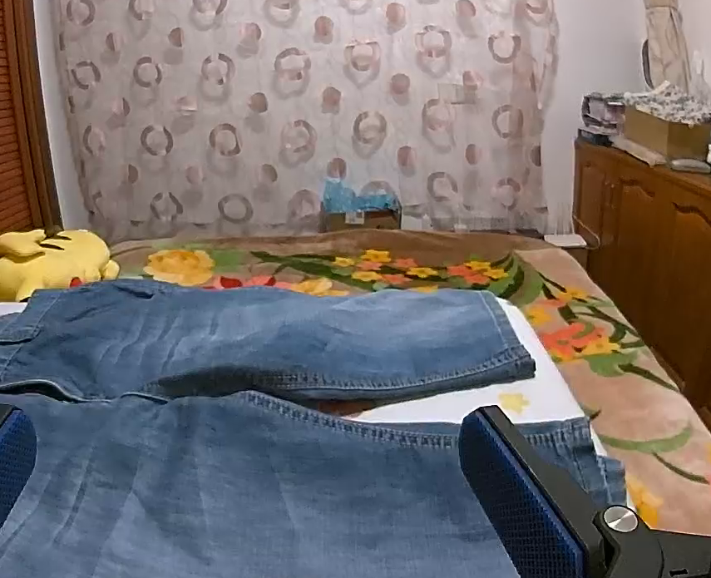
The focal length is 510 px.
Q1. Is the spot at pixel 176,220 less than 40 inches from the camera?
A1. no

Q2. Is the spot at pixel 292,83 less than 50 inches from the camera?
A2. no

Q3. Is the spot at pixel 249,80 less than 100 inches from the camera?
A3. yes

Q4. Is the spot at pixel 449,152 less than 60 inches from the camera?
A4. no

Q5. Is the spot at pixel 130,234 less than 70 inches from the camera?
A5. no

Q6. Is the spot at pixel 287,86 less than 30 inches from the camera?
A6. no

